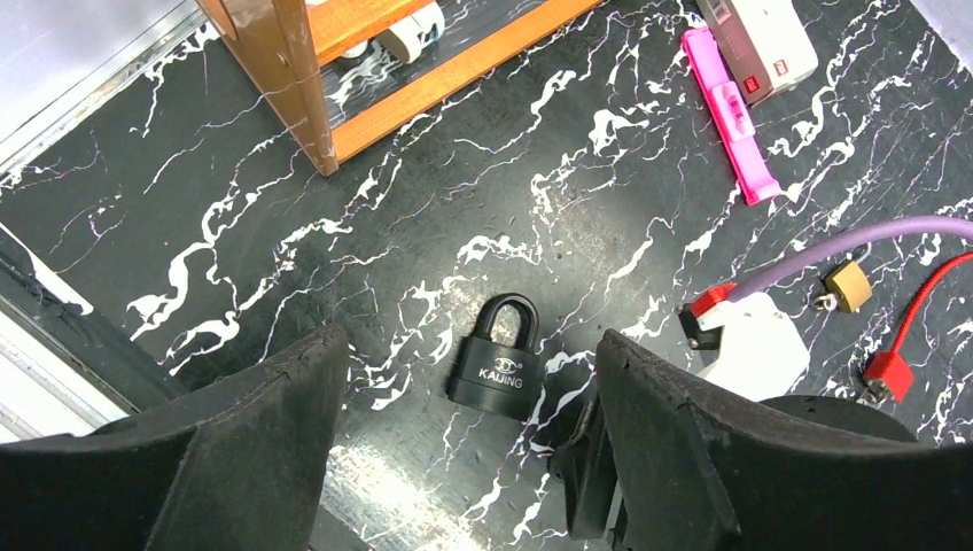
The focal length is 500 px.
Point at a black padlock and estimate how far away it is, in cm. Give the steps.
Position in the image: (495, 383)
Endpoints: (487, 410), (525, 297)
Span in the image = √((525 − 487)² + (410 − 297)²) = 119 px
Real span ≈ 8.6 cm
Depth = focal length × real span ÷ span in the image = 500 × 8.6 ÷ 119 = 36.1 cm
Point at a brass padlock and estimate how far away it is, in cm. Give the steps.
Position in the image: (846, 281)
Endpoints: (838, 269), (861, 304)
Span in the image = √((861 − 838)² + (304 − 269)²) = 42 px
Real span ≈ 3.8 cm
Depth = focal length × real span ÷ span in the image = 500 × 3.8 ÷ 42 = 45.2 cm
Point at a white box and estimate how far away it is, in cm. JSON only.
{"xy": [755, 25], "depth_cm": 40.5}
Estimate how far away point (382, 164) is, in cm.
36.4
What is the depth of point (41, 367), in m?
0.309
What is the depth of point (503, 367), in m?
0.344
